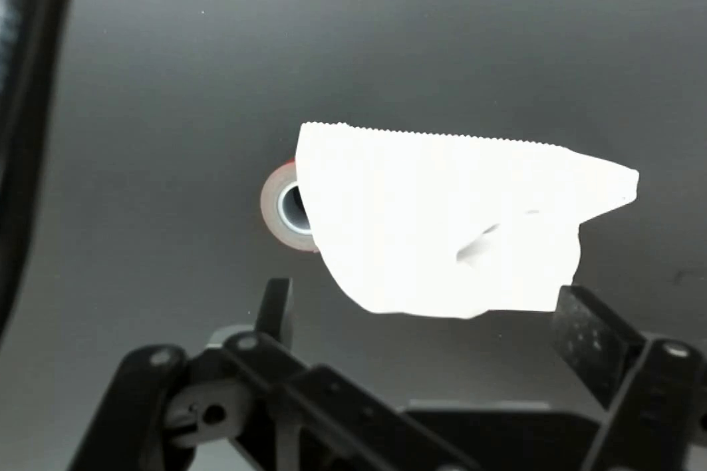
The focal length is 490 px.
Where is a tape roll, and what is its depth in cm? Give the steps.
Location: (272, 214)
Edges: (273, 172), (294, 249)
Size in pixels = sqrt((294 - 273)**2 + (249 - 172)**2) = 80 px
Actual size ~ 4.6 cm
Distance = focal length * actual size / size in pixels = 490 * 4.6 / 80 = 28.2 cm
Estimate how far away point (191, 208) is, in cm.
31.0
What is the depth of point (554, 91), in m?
0.243
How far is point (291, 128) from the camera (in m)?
0.277
